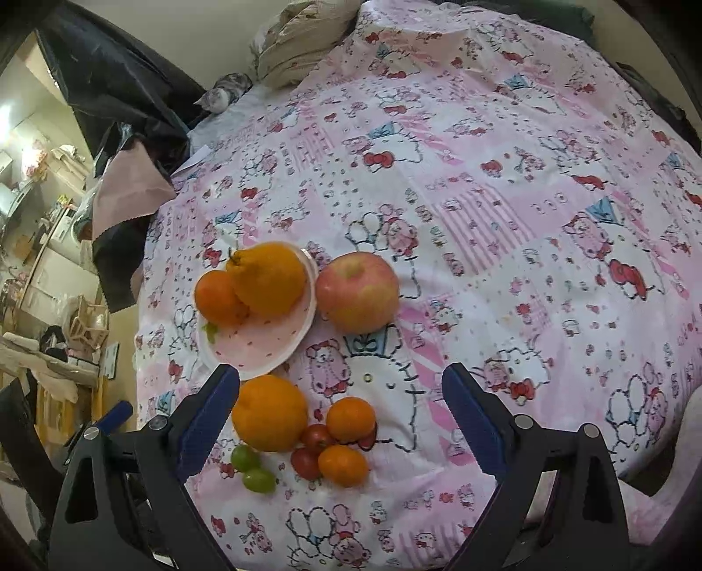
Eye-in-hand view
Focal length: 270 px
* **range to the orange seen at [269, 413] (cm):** 22
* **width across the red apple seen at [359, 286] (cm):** 8
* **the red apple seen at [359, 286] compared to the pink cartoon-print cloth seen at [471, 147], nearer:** red apple
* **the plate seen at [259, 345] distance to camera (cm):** 33
